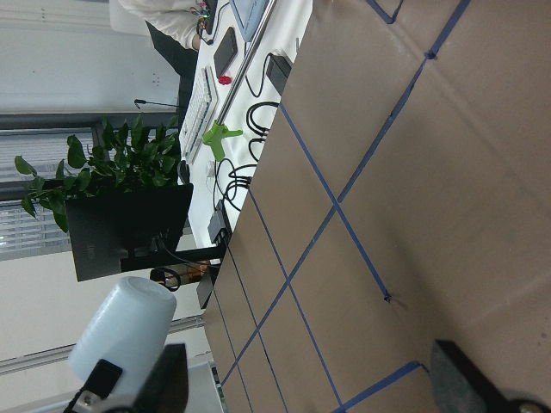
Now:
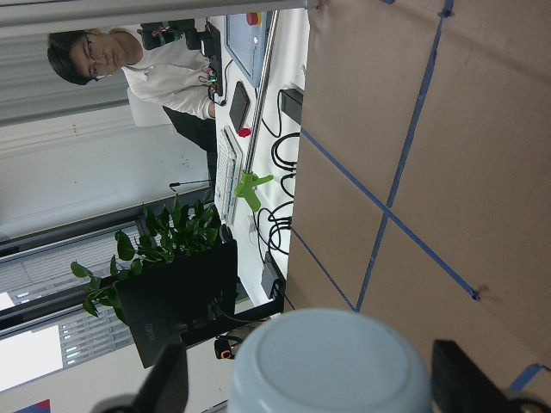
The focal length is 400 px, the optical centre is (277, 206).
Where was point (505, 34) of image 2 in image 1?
[471, 95]
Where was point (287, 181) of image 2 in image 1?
[255, 145]
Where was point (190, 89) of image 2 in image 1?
[178, 13]
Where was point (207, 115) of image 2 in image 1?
[190, 46]
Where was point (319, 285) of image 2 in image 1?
[261, 247]
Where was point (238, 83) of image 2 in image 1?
[230, 28]
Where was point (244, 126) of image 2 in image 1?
[226, 73]
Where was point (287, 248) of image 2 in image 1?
[240, 205]
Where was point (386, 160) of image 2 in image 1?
[347, 161]
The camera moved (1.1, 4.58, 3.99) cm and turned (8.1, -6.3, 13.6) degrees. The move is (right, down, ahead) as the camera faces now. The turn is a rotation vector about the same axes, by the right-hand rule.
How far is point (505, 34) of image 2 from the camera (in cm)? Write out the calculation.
In image 1: (471, 95)
Lens distortion: small
Corrected for the turn = (471, 95) rotated by (-8.1, 6.3, -13.6) degrees = (493, 101)
Disparity in y = 101 - 34 = 67 px
Pixels from centre = 101 - 206 = -105 px
Depth = (focal length * move down - pixels from centre * move ahead) / disparity = (400 * 4.58 - (-105) * 3.99) / 67 = (1832 - (-418.95)) / 67 = 2250.95 / 67 = 33.6 cm
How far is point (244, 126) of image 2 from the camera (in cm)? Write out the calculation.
In image 1: (226, 73)
Lens distortion: small
Corrected for the turn = (226, 73) rotated by (-8.1, 6.3, -13.6) degrees = (249, 144)
Disparity in y = 144 - 126 = 18 px
Pixels from centre = 144 - 206 = -62 px
Depth = (focal length * move down - pixels from centre * move ahead) / disparity = (400 * 4.58 - (-62) * 3.99) / 18 = (1832 - (-247.38)) / 18 = 2079.38 / 18 = 115.5 cm
